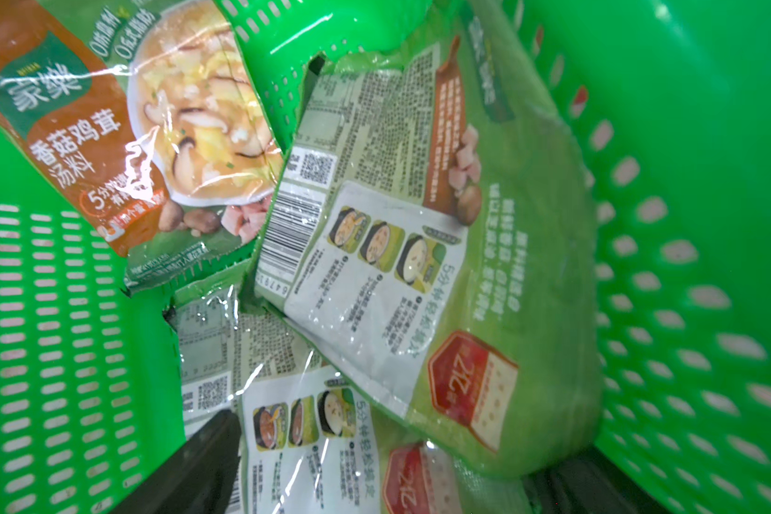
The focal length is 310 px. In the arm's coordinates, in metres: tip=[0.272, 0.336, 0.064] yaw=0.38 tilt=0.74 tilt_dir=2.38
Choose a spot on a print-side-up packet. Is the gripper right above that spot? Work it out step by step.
Print-side-up packet: pixel (335, 467)
Going straight down, the gripper lands at: (386, 418)
Error right in the image ~ -0.026 m
Error up in the image ~ -0.024 m
Image right, in the arm's axes = (cos(yaw), sin(yaw)) = (cos(0.38), sin(0.38)) = (0.929, 0.371)
Image up, in the arm's axes = (-sin(yaw), cos(yaw)) = (-0.371, 0.929)
Move = error right * image right + error up * image up = -0.026 * (0.929, 0.371) + (-0.024) * (-0.371, 0.929) = (-0.015, -0.032) m
Goal = tip + move = (0.272, 0.336) + (-0.015, -0.032) = (0.257, 0.304) m
Distance to move = sqrt((-0.015)**2 + (-0.032)**2) = 0.035 m
Lined up (within 0.02 m)? 0.035 >= 0.02, so no
